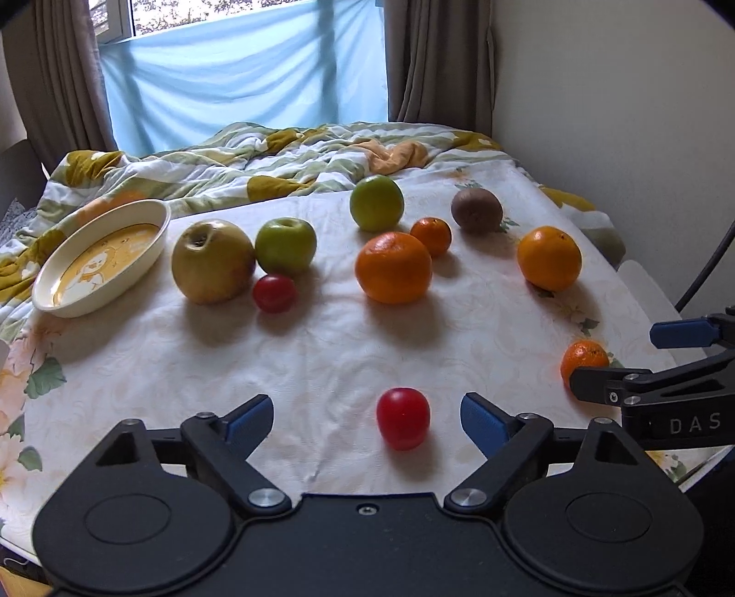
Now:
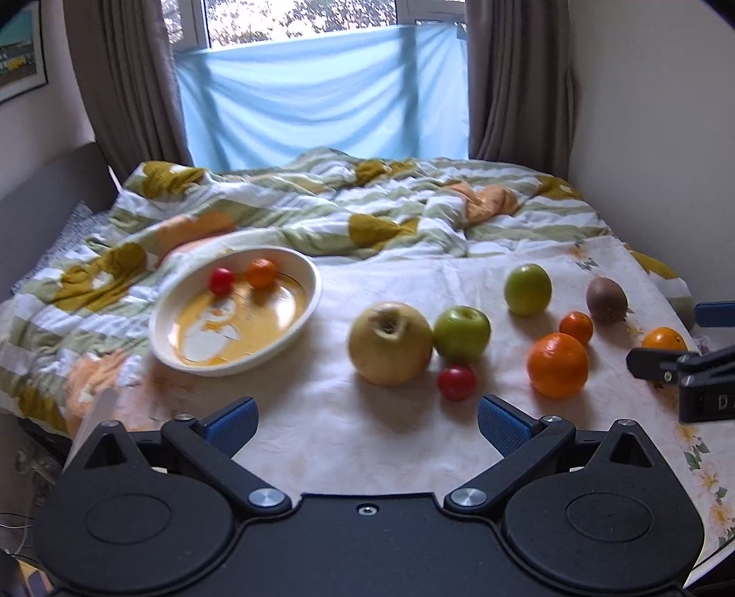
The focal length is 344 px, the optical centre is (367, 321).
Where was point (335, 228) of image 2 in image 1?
[235, 192]
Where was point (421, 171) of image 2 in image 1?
[332, 135]
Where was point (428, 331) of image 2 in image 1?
[246, 244]
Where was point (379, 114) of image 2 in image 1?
[297, 86]
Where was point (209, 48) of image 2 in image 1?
[133, 36]
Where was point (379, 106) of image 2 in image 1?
[296, 78]
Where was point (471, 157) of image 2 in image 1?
[390, 121]
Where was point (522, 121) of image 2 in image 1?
[442, 82]
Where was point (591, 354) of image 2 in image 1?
[451, 262]
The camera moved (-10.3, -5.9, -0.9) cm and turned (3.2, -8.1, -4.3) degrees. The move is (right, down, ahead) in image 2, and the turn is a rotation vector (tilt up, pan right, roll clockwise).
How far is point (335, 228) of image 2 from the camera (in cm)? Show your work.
In image 1: (235, 192)
Lens distortion: too large to triangulate
Depth by eye: about 76.0 cm
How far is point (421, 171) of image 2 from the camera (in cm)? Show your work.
In image 1: (332, 135)
Lens distortion: too large to triangulate
Depth by eye: about 103.9 cm
